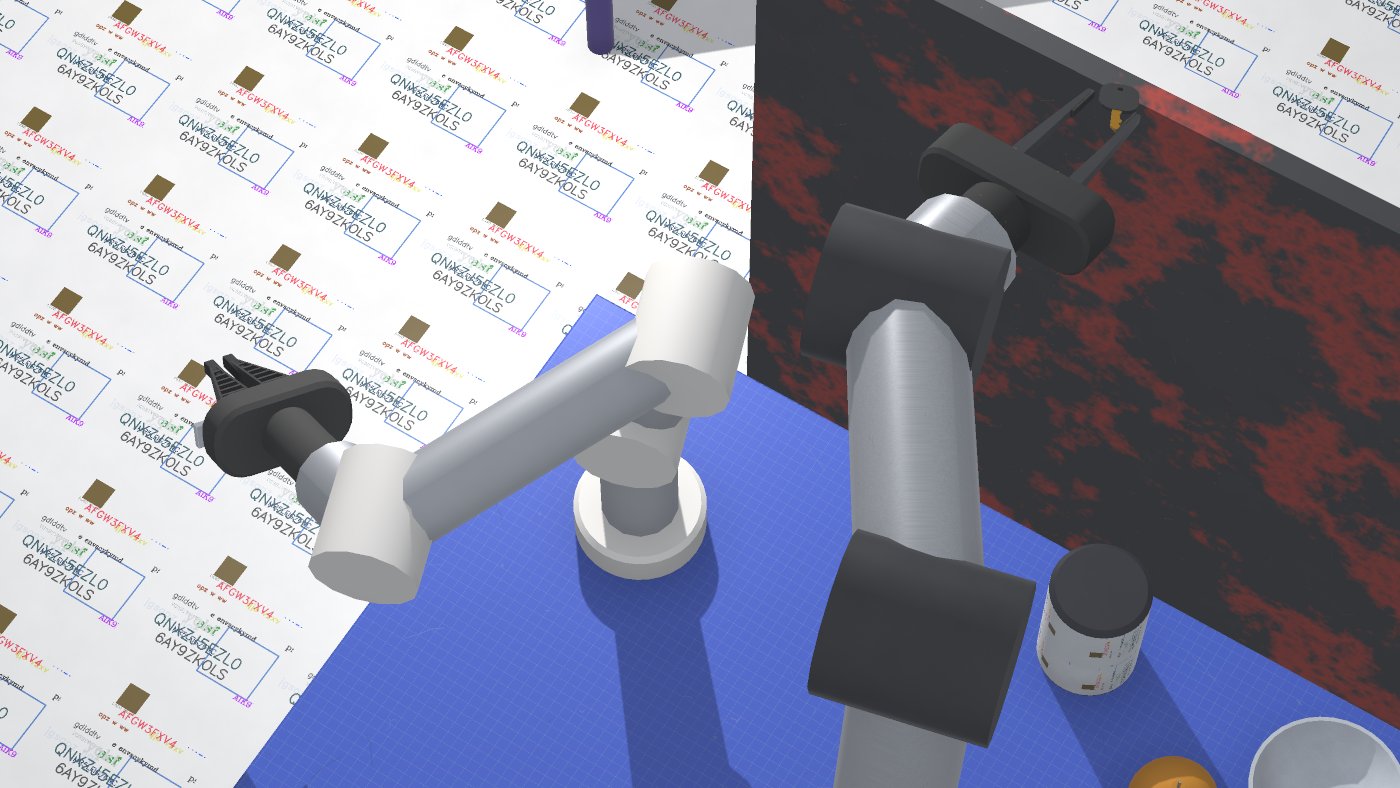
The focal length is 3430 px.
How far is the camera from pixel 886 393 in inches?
82.18

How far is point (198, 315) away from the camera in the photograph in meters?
3.42

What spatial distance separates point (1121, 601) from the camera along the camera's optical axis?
2.43 metres

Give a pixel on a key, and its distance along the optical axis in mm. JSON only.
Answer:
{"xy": [1118, 101], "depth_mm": 2332}

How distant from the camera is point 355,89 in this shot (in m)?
3.54

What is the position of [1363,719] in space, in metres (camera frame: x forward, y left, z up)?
(2.502, -0.484, -0.238)

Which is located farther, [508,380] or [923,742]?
[508,380]

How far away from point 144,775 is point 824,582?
89.9 centimetres

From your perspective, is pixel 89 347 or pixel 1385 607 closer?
pixel 1385 607

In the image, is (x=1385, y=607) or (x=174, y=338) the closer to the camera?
(x=1385, y=607)

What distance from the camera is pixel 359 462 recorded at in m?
2.29

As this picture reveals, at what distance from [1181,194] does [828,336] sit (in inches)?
20.97

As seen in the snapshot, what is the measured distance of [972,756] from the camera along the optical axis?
248.8cm

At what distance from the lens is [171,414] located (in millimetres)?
3363

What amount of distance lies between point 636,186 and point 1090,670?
115.4cm

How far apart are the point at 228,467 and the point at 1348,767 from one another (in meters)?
0.83

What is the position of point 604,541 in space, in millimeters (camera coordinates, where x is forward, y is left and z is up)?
(2532, 71, -109)

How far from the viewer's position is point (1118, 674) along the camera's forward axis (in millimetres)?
2485
